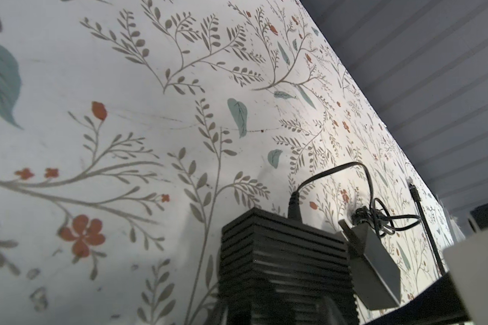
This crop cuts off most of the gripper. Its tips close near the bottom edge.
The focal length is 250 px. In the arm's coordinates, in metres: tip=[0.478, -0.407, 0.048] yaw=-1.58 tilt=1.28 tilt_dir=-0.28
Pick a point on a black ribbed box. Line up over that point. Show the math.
Black ribbed box: at (284, 262)
Where the gripper would land: (271, 315)
Offset right in the image ≈ 0.007 m
Offset up in the image ≈ 0.020 m
Image right, in the arm's axes = (cos(yaw), sin(yaw)) = (cos(-1.58), sin(-1.58)) = (-0.009, -1.000)
Image up, in the arm's axes = (-sin(yaw), cos(yaw)) = (1.000, -0.009)
Move = offset right × image right + offset up × image up = 0.007 × (-0.009, -1.000) + 0.020 × (1.000, -0.009) = (0.020, -0.007) m
New position = tip + move = (0.478, -0.407) + (0.020, -0.007) = (0.498, -0.414) m
Length of the move = √(0.020² + (-0.007)²) = 0.021 m
Already lined up (within 0.02 m)? 0.021 ≥ 0.02, so no
